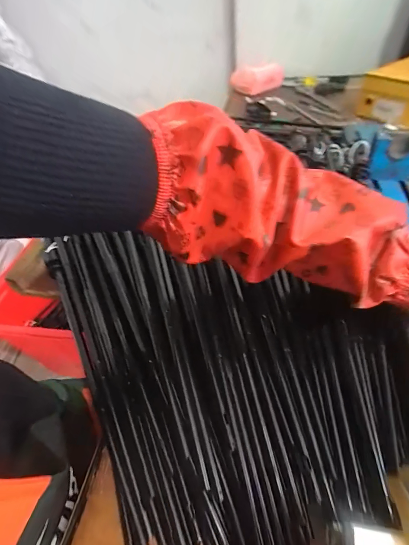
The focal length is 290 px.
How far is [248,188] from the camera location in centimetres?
20.8

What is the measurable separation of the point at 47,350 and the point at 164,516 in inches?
25.05

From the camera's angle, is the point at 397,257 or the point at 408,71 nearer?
the point at 397,257

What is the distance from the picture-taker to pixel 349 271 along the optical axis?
0.234 meters

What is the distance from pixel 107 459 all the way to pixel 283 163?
0.328 meters

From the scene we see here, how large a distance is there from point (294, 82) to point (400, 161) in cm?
91.0

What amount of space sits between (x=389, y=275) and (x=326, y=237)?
2.64 inches

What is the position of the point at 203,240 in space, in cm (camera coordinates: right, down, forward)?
(0.1, -2.6, 25.4)

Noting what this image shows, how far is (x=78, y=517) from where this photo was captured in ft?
0.837

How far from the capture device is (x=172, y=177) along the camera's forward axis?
21.1cm

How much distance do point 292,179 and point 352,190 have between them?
0.059 m

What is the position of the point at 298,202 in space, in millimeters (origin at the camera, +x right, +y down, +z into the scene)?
(73, -52, 223)

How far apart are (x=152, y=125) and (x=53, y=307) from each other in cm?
99.1

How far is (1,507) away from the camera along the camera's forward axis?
5.64 inches

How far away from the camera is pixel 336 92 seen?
1052 mm

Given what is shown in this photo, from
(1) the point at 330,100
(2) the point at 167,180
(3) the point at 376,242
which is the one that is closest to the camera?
(2) the point at 167,180

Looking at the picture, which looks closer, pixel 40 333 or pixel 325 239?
pixel 325 239

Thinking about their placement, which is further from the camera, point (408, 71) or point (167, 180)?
point (408, 71)

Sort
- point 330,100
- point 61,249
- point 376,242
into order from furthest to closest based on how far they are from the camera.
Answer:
1. point 330,100
2. point 61,249
3. point 376,242

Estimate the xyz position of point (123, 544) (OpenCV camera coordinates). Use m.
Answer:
(-0.071, 0.240, 0.234)

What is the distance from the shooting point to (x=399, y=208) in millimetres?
232

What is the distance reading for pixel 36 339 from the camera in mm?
764

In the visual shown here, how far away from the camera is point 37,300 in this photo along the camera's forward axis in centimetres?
102.6
